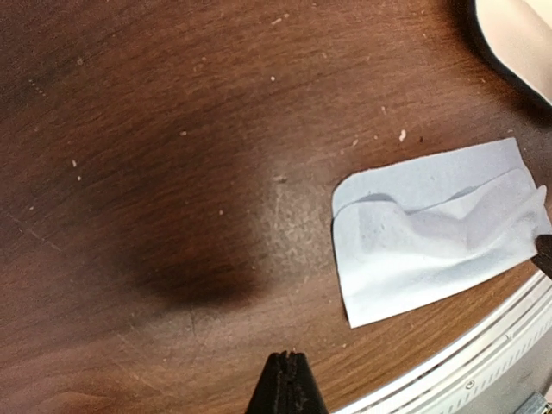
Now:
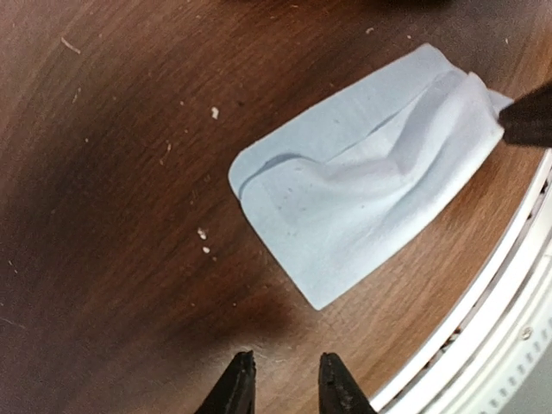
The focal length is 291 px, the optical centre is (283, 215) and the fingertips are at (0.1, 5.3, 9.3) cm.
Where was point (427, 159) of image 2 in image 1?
[487, 245]
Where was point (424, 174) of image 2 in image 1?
[481, 254]
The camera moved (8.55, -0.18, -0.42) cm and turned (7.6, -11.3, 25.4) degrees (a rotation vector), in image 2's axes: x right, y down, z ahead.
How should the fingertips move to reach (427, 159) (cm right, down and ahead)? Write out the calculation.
Same point in image 1: (487, 245)
Lens distortion: too large to triangulate
Depth by eye: about 11.0 cm
Right of the camera: about 6.0 cm
Down from the camera: about -2.3 cm
From the fingertips = (right, down, depth) - fingertips = (6.0, -2.3, 11.0) - (0.1, 5.3, 9.3) = (5.9, -7.6, 1.7) cm
Between the fingers? no
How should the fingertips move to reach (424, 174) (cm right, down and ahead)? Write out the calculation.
Same point in image 1: (481, 254)
Lens distortion: too large to triangulate
Depth by eye: about 11.1 cm
Right of the camera: about 5.9 cm
Down from the camera: about -1.7 cm
From the fingertips = (right, down, depth) - fingertips = (5.9, -1.7, 11.1) - (0.1, 5.3, 9.3) = (5.8, -7.0, 1.8) cm
Between the fingers? no
